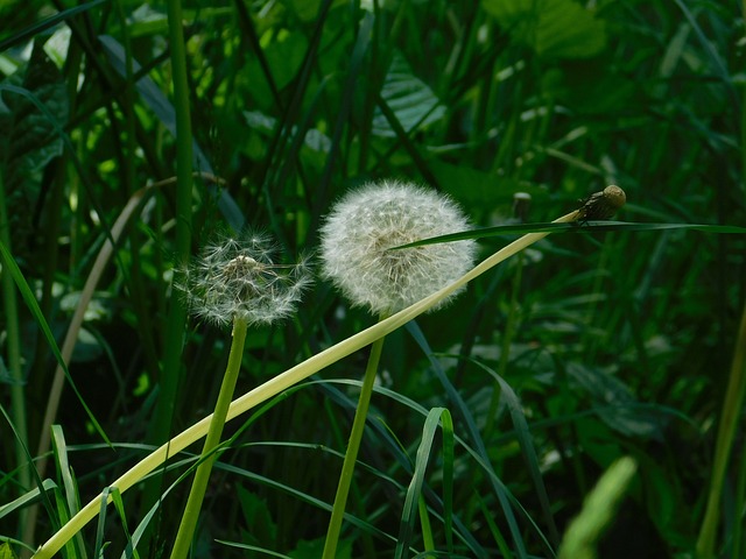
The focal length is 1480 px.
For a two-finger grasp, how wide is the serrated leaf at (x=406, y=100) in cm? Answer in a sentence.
The physical width of the serrated leaf at (x=406, y=100) comes out to 3.8 cm.

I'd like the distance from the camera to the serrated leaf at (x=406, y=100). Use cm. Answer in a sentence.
The scene depth at the serrated leaf at (x=406, y=100) is 71.4 cm.

